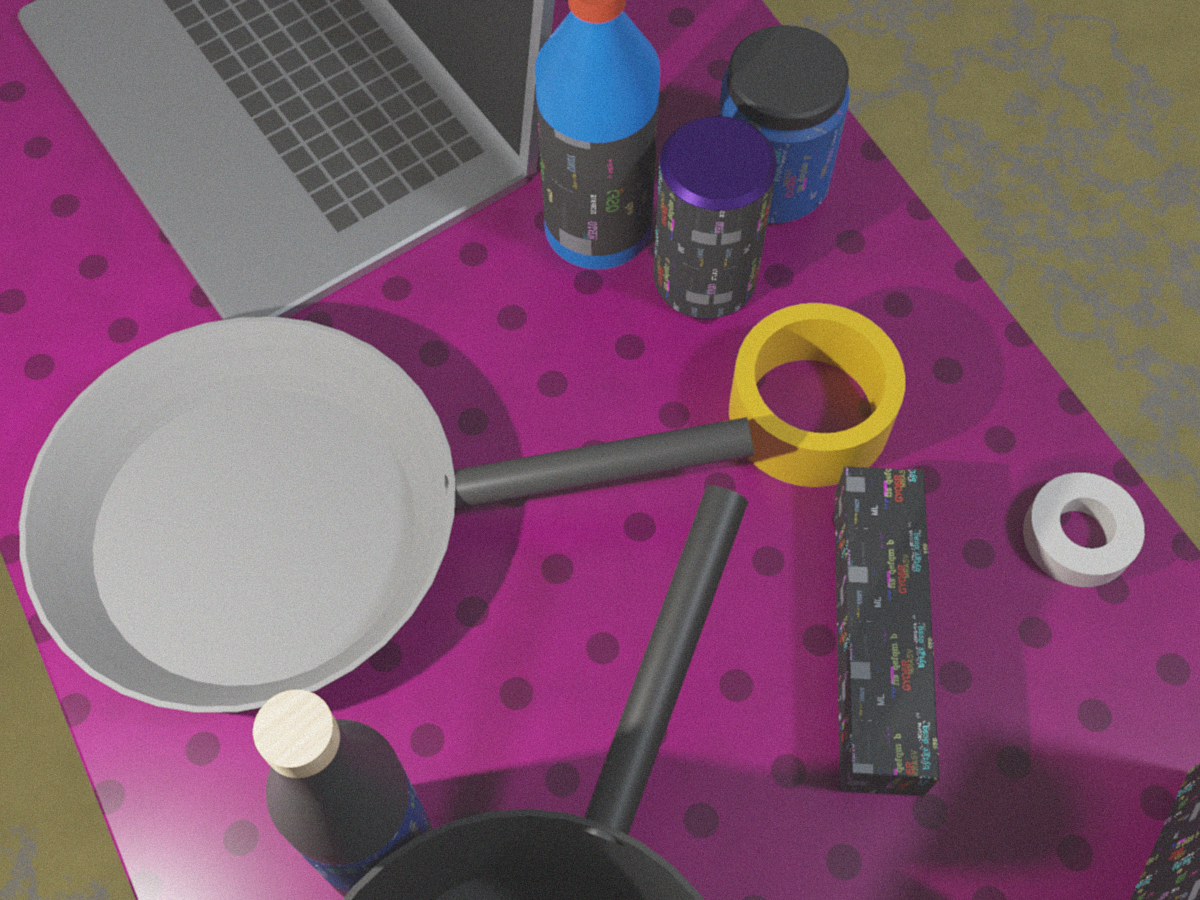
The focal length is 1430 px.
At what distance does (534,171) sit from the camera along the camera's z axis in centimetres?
93.6

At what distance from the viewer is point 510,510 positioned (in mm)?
839

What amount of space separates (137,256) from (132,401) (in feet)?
0.408

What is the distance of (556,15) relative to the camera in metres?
1.010

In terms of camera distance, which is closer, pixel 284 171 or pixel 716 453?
pixel 716 453

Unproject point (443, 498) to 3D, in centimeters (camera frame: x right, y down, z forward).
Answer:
(-8.8, 2.7, 80.0)

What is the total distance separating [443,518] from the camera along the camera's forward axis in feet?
2.605

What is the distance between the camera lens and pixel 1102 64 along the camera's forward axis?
6.651 ft

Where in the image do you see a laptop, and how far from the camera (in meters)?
(302, 126), 0.950 meters

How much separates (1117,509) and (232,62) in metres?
0.642

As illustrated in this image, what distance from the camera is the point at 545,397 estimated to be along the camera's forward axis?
873 mm

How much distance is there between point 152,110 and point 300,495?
306 mm

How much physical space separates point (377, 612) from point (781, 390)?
10.92 inches

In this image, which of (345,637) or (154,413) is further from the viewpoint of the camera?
(154,413)

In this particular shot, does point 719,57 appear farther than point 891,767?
Yes

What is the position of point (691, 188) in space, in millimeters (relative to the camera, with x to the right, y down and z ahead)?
(51, -145, 792)

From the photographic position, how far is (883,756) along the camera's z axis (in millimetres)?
733

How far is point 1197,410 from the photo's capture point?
5.836 ft
